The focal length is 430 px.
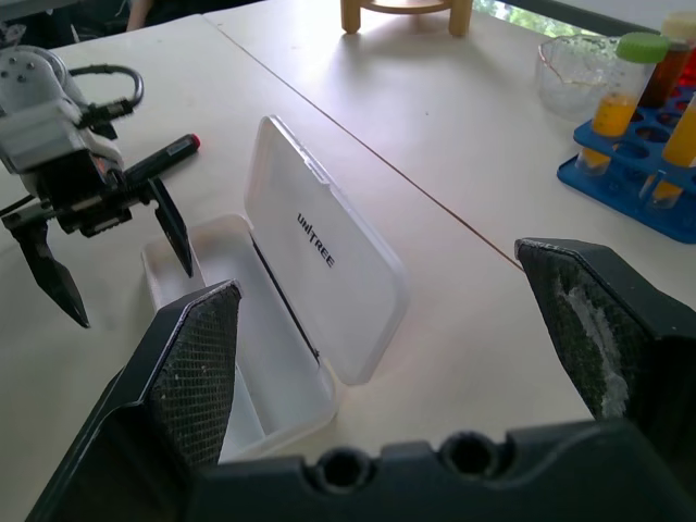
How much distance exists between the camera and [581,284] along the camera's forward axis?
0.074 metres

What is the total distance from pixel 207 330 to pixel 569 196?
0.405 metres

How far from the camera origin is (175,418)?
0.215ft

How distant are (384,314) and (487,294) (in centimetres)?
13.7

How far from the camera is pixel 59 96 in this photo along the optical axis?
25.8 cm

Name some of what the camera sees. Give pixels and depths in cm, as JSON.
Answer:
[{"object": "red marker", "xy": [165, 154], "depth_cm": 42.3}]

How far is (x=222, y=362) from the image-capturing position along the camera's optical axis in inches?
3.42

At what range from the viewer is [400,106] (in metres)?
0.515

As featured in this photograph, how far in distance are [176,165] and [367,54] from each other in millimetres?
348

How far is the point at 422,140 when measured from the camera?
46.2cm

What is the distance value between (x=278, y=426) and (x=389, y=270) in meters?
0.112

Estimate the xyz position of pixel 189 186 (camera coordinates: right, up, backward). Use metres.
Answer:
(-0.143, 0.069, -0.399)

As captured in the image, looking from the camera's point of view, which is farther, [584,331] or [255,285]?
[255,285]

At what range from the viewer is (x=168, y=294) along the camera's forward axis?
30.8 centimetres

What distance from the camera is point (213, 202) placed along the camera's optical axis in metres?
0.382

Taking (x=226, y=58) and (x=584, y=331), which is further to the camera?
(x=226, y=58)

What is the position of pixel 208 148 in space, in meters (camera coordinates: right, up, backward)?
(-0.140, 0.117, -0.444)

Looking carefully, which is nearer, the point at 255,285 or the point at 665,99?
the point at 255,285
